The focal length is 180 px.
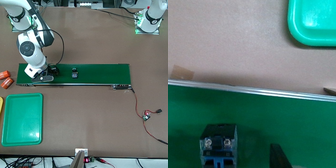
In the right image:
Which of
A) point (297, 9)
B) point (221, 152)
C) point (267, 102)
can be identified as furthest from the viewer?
point (297, 9)

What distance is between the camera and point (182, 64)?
0.238 m

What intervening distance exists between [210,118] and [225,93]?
2.9 centimetres

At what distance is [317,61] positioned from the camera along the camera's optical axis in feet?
0.812

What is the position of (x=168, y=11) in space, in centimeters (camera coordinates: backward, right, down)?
(-22.6, -10.9, -9.5)

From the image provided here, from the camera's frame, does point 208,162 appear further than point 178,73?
No

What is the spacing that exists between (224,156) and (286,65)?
5.78 inches

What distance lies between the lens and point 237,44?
0.238 meters

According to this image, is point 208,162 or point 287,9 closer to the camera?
point 208,162

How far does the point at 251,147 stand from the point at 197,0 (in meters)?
0.187

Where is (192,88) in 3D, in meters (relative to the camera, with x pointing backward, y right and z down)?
(-0.172, -0.057, 0.004)

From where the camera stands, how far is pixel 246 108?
0.179 metres

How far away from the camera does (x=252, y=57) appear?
0.242 metres

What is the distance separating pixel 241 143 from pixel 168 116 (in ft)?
0.254

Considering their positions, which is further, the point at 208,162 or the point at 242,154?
the point at 242,154

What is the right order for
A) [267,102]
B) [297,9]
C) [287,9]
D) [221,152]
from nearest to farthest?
[221,152] → [267,102] → [297,9] → [287,9]

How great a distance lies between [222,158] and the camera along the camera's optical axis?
14.3 centimetres

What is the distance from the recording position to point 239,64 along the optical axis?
24.2 centimetres

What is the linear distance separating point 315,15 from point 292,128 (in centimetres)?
14.4

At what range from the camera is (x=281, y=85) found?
25.0 centimetres

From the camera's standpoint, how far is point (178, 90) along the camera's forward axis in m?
0.171

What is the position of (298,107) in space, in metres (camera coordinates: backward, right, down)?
(-0.182, 0.043, 0.022)

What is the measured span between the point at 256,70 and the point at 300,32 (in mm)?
69
